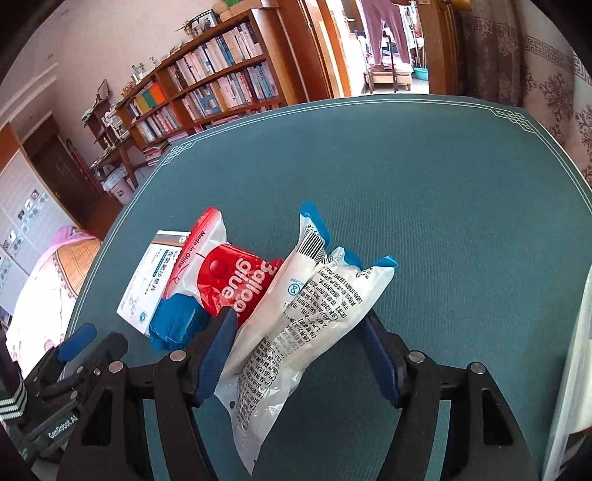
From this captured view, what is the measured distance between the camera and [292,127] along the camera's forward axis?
29.2 centimetres

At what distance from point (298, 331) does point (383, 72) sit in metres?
3.126

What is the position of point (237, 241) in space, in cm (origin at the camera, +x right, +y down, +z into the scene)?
(-5.2, -0.8, 19.6)

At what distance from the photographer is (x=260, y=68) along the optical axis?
86.1cm

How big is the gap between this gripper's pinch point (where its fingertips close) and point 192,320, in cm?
7.2

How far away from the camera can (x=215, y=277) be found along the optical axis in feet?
0.442

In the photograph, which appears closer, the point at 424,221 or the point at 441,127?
the point at 424,221

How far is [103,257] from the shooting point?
0.282 meters

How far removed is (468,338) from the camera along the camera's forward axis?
0.323ft

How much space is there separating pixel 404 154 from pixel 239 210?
178mm

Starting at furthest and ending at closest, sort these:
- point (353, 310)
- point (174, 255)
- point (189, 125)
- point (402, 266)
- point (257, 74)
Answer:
1. point (189, 125)
2. point (257, 74)
3. point (174, 255)
4. point (402, 266)
5. point (353, 310)

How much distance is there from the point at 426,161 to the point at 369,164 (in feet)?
0.193

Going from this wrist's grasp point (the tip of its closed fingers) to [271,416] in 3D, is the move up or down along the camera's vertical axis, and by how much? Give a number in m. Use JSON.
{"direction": "down", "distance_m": 0.040}

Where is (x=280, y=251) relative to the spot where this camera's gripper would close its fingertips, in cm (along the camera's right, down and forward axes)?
(-1.4, -3.6, 4.6)

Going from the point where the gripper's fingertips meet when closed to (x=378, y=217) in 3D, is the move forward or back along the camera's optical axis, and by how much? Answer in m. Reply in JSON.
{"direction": "forward", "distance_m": 0.036}

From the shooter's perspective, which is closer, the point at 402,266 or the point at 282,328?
the point at 282,328

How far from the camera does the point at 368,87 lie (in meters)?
2.277

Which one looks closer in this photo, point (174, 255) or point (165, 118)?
point (174, 255)

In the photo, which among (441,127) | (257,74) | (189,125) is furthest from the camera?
(189,125)

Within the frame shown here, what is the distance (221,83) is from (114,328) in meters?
1.325

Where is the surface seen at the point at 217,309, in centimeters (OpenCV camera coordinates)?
(-4.8, 3.5, 12.8)

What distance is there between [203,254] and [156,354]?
0.107 meters

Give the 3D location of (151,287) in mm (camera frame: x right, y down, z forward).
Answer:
(-128, 33, 170)

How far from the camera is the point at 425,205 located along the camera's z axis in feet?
0.521

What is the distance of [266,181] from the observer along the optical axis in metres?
0.233

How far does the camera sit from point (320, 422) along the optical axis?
0.330 ft

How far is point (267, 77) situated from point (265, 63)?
0.085m
